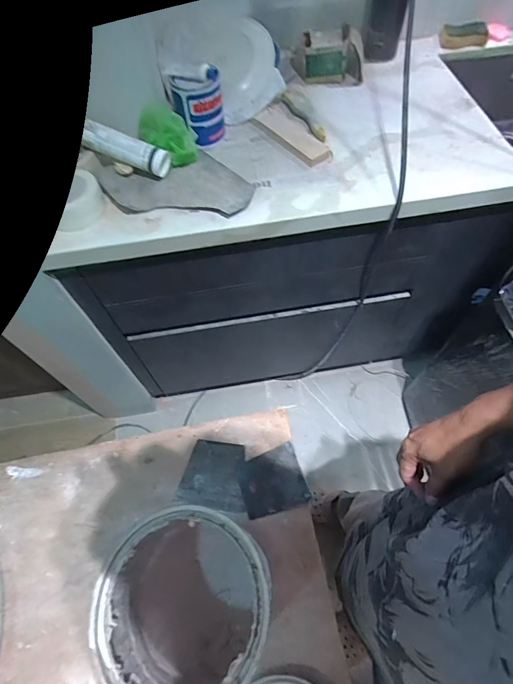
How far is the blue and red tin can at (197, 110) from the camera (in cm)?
76.4
